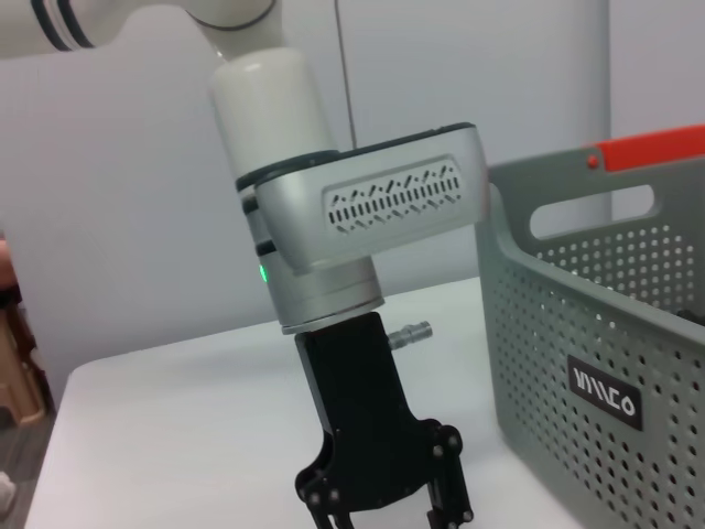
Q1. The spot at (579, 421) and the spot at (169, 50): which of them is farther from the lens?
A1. The spot at (169, 50)

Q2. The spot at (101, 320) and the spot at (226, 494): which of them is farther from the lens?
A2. The spot at (101, 320)

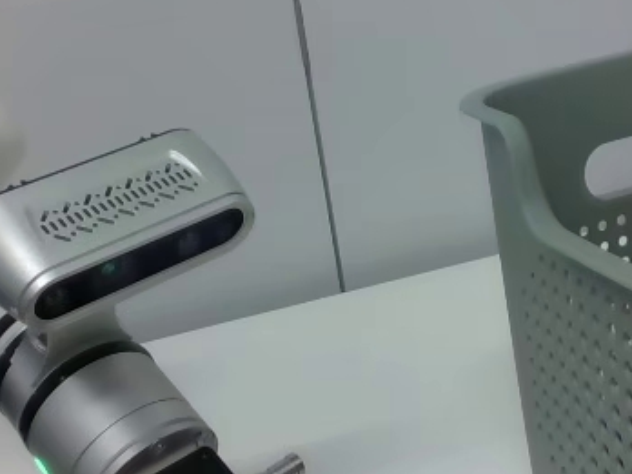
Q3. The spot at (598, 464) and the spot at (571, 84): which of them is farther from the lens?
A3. The spot at (571, 84)

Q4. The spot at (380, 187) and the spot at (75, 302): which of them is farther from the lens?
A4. The spot at (380, 187)

